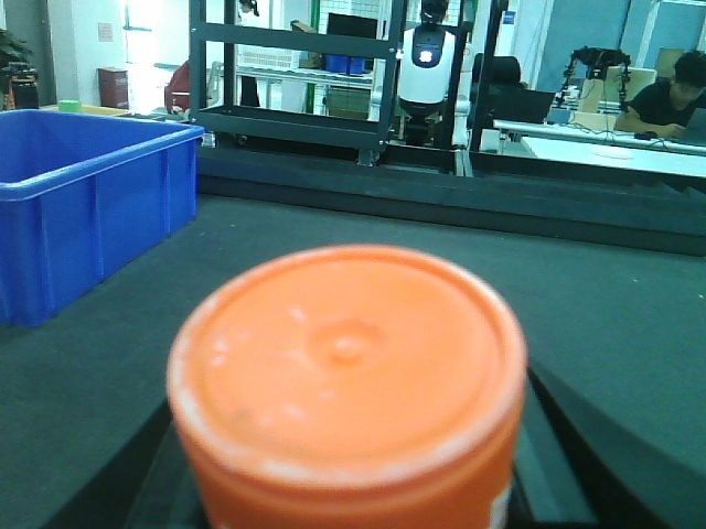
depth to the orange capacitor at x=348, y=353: 8.3 centimeters
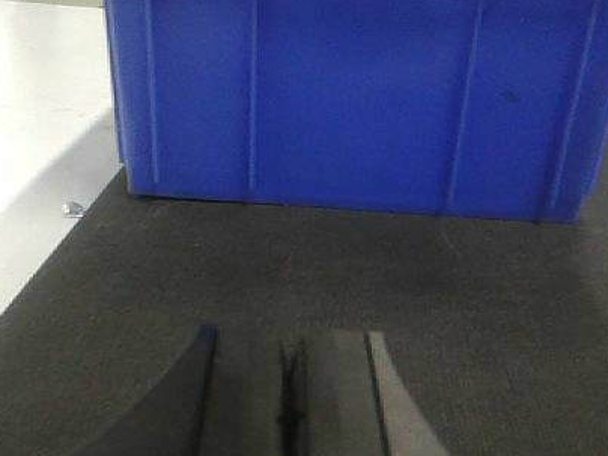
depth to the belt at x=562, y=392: 35.0 centimeters
